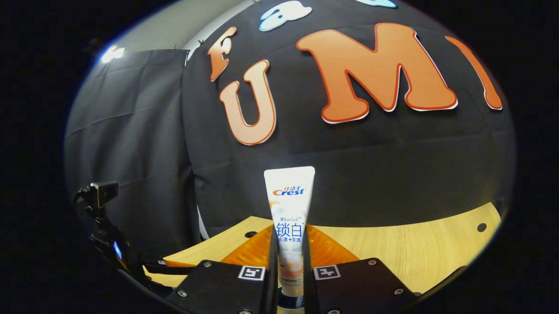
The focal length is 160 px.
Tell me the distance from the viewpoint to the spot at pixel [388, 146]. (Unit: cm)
Approximately 26.9 centimetres.

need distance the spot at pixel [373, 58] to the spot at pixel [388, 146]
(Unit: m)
Approximately 0.226 metres.

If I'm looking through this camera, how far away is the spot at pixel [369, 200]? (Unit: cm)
Approximately 33.0 centimetres.

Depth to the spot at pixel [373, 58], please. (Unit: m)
Approximately 0.212 metres.

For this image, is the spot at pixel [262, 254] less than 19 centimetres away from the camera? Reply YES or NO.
YES.

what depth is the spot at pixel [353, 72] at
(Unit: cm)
Approximately 25.2 centimetres.

